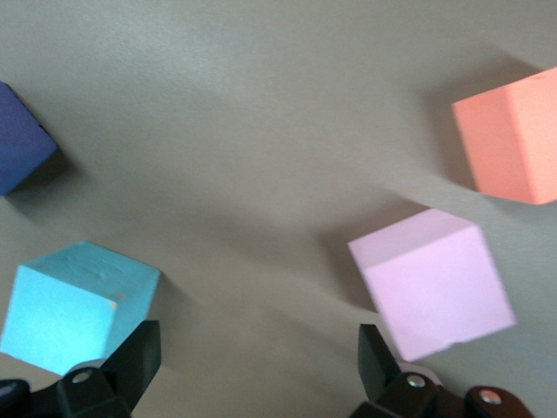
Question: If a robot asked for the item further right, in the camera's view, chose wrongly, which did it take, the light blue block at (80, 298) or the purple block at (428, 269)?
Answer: the light blue block

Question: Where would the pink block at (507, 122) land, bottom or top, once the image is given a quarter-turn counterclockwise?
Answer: top

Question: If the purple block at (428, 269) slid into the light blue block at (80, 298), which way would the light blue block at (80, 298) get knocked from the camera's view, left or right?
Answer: left

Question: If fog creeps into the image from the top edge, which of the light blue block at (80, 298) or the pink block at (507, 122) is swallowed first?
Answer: the pink block

